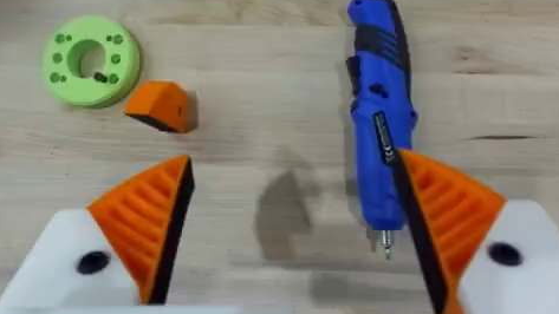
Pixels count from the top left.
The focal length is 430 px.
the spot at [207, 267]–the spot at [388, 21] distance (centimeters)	27.0
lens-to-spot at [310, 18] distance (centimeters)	41.0
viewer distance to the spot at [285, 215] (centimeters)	39.4
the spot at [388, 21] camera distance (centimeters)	36.7
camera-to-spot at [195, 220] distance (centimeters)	40.1
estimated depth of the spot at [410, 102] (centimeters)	36.5
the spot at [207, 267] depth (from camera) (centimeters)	39.6
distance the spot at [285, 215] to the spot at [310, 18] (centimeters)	18.9
